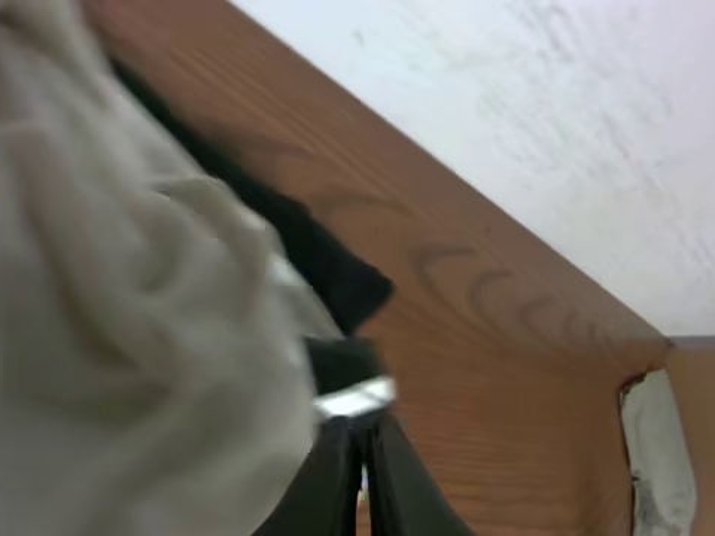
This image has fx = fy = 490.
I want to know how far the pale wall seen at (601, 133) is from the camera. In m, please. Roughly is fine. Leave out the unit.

0.38

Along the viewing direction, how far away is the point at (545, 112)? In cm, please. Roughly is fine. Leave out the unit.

36

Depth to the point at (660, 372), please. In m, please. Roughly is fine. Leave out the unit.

0.90

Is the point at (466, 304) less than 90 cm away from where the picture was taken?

Yes.

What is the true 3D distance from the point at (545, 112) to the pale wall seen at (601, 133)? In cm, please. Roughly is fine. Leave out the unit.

5

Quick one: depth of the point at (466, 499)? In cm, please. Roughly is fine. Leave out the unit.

42

